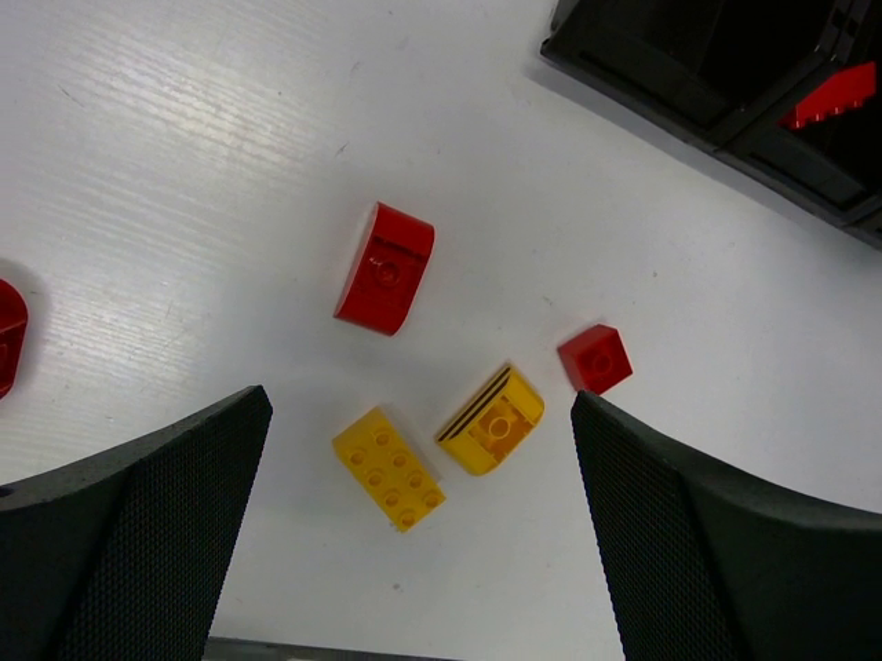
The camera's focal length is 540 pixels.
The overall length of the yellow studded lego at <375, 453> works out to 7 cm.
From the image, the width of the red curved lego at <381, 288> is estimated at 3 cm.
Relative to the camera, the red curved lego at <381, 288> sits at a depth of 27 cm.
Measured across, the yellow studded lego at <375, 453> comes to 3 cm.
Along its longest axis, the red curved lego at <381, 288> measures 6 cm.
